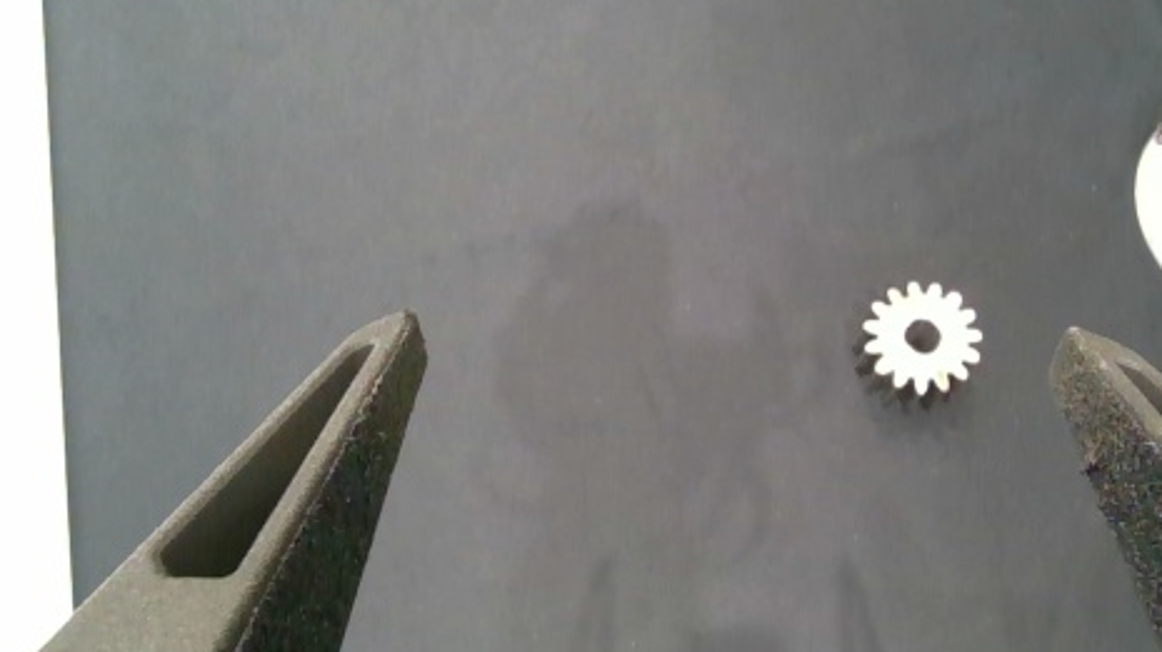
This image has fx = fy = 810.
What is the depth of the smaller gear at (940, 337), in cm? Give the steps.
Actual span ≈ 5.1 cm
Opposite edges: (865, 345), (981, 333)
Span in the image = √((981 − 865)² + (345 − 333)²) = 117 px
Distance = focal length × actual span / span in the image = 810 × 5.1 / 117 = 35.3 cm
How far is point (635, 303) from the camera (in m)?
0.389
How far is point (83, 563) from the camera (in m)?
0.366
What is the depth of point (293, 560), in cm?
8.0
